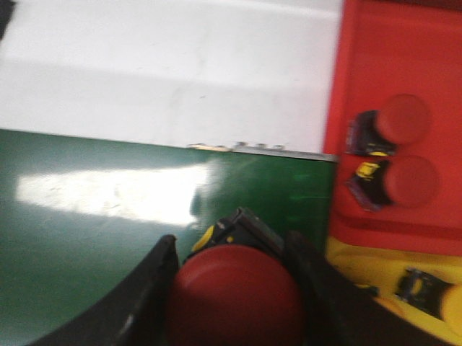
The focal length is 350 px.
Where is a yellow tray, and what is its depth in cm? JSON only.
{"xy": [361, 270], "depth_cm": 31.1}
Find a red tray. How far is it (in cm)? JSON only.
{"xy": [390, 43], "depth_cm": 33.9}
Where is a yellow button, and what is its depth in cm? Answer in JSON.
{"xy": [426, 292], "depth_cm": 27.4}
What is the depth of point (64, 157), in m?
0.248
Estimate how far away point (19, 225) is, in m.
0.242
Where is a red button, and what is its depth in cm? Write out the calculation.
Position in the image: (234, 295)
Edges: (170, 295), (299, 295)
Apparent size = 299 - 170 = 129 px
True size ≈ 3.3 cm
Depth = focal length × true size / apparent size = 350 × 3.3 / 129 = 9.0 cm
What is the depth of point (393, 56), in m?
0.338
